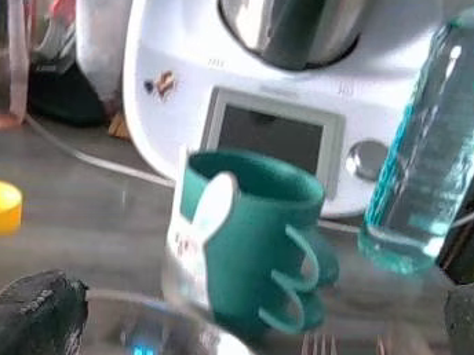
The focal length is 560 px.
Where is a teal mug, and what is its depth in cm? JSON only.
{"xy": [250, 257], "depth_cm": 27.9}
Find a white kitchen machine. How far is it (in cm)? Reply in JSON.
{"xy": [277, 47], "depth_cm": 49.9}
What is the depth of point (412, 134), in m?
0.426
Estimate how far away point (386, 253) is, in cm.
46.3
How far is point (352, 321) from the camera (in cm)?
37.4
